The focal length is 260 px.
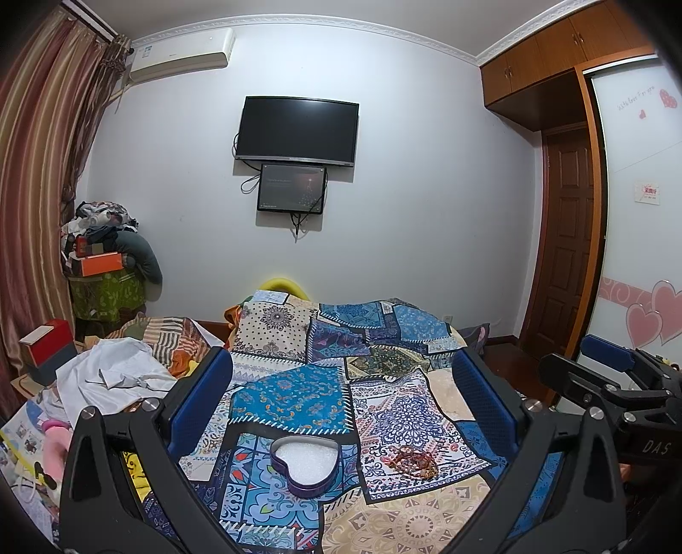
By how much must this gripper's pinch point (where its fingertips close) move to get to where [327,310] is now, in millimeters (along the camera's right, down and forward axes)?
(-57, 104, 899)

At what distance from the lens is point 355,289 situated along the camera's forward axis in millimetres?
1738

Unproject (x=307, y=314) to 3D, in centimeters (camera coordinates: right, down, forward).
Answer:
(-11.7, 13.6, 88.2)

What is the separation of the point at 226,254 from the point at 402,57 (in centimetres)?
193.3

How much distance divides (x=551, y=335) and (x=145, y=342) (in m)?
2.581

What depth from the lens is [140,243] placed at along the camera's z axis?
4.136ft

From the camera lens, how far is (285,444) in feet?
1.069

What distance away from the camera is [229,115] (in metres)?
1.373

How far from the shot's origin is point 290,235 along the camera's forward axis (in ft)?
5.260

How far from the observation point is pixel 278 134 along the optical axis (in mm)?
1393

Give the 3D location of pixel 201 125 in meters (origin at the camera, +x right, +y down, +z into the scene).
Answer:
(-0.936, -0.991, 1.353)

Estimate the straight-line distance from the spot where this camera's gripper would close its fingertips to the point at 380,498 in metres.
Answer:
0.241

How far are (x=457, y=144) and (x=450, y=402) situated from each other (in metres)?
1.822

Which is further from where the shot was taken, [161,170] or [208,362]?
[161,170]

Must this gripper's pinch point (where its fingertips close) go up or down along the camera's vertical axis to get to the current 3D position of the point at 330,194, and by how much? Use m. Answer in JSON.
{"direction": "up", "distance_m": 0.539}

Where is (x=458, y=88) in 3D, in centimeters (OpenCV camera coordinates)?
(93.1, -148.9, 153.9)

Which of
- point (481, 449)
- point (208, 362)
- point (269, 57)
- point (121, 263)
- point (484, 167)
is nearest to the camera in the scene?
point (208, 362)

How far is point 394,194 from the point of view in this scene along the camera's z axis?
1.644 m

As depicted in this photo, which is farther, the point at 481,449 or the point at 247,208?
the point at 247,208

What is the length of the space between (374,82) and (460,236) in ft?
4.198

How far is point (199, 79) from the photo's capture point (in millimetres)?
1259

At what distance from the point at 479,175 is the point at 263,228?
162.0cm

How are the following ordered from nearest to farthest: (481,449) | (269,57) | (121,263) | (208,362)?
(208,362)
(481,449)
(121,263)
(269,57)

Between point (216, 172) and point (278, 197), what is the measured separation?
1.531ft

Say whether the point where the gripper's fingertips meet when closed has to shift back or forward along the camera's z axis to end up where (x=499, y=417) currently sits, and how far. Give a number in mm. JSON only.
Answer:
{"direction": "back", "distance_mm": 64}

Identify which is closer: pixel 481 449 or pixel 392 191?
pixel 481 449

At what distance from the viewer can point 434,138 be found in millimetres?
1602
